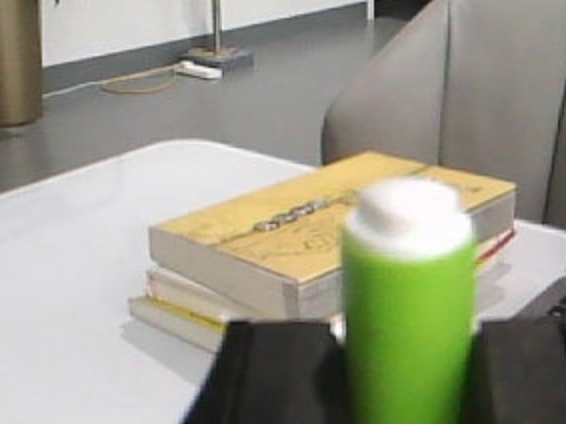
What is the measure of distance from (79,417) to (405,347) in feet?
1.589

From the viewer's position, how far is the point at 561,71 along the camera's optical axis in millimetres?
1047

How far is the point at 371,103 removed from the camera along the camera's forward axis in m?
1.062

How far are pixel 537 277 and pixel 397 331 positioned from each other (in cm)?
62.0

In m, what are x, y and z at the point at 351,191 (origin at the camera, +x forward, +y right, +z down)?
(0.686, 0.047, -0.014)

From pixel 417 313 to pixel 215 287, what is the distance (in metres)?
0.513

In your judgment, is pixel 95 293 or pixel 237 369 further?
pixel 95 293

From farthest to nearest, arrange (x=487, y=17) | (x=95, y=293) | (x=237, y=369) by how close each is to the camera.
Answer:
(x=487, y=17) → (x=95, y=293) → (x=237, y=369)

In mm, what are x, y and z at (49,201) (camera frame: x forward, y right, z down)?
(863, -196, -11)

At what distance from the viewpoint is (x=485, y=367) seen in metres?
0.106

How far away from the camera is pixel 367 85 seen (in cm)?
106.8

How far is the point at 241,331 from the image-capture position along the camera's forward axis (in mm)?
112

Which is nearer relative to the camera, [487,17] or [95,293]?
[95,293]

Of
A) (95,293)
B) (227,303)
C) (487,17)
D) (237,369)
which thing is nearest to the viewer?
(237,369)

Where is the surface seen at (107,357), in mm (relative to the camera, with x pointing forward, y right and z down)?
(621, -105, 86)

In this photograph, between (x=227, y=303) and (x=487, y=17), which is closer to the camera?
(x=227, y=303)

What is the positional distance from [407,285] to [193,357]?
0.525 meters

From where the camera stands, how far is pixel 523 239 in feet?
2.487

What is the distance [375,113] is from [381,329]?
3.184ft

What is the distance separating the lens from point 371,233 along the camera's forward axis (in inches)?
4.03

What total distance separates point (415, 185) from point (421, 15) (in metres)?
1.024

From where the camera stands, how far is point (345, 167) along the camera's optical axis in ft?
2.434

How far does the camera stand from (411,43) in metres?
1.076
